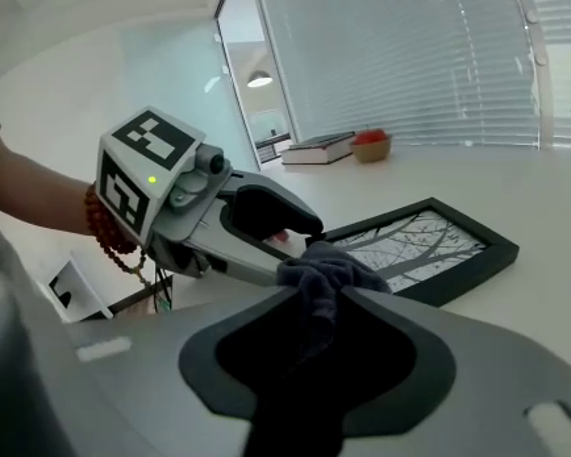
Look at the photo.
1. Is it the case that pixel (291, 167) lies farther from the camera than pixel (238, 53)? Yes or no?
No
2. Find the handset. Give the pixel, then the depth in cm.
Not in view
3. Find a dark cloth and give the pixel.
(322, 262)
